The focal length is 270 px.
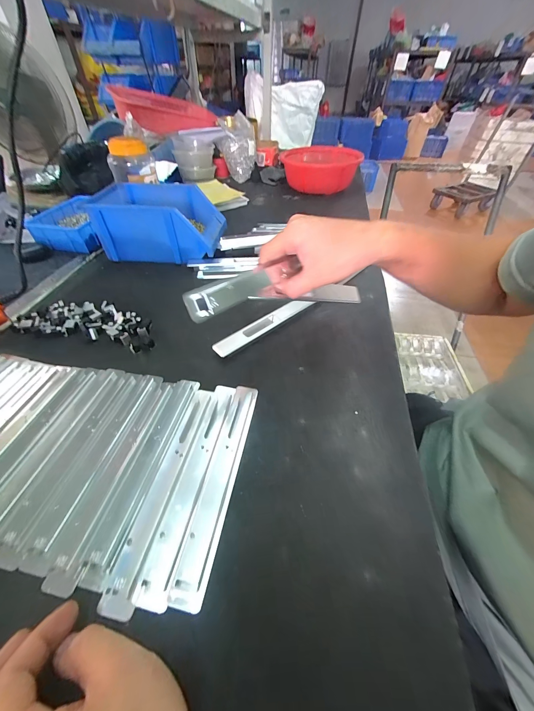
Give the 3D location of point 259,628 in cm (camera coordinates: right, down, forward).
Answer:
(-0.6, 20.3, 20.0)

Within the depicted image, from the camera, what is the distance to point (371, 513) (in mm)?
252

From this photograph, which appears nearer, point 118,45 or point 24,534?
point 24,534

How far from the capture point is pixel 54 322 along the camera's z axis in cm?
41.9

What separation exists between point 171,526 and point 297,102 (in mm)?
1596

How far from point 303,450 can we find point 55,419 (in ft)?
0.916

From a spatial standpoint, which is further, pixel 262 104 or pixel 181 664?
pixel 262 104

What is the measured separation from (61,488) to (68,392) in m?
0.121

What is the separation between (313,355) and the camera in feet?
1.277

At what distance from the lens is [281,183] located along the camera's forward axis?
946 mm

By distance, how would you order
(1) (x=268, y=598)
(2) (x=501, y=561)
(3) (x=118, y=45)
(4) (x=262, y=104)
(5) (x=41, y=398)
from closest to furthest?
(1) (x=268, y=598) < (2) (x=501, y=561) < (5) (x=41, y=398) < (3) (x=118, y=45) < (4) (x=262, y=104)

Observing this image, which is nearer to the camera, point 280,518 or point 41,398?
point 280,518

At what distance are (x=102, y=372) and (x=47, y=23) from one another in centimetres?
246.1

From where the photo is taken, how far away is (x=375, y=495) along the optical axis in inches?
10.22

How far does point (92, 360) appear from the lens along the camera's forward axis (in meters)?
0.379

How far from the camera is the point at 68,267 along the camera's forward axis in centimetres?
55.5

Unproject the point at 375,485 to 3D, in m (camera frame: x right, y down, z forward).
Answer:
(0.107, 0.128, 0.264)

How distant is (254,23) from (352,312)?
1196mm

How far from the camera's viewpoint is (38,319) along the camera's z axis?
1.378 ft

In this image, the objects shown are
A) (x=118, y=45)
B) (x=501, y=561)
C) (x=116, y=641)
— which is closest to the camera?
(x=116, y=641)

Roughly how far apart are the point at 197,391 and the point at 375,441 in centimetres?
21.9

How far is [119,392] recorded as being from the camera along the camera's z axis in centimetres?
33.5

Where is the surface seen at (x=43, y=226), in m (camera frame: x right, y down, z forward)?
(-0.462, -0.267, 0.555)
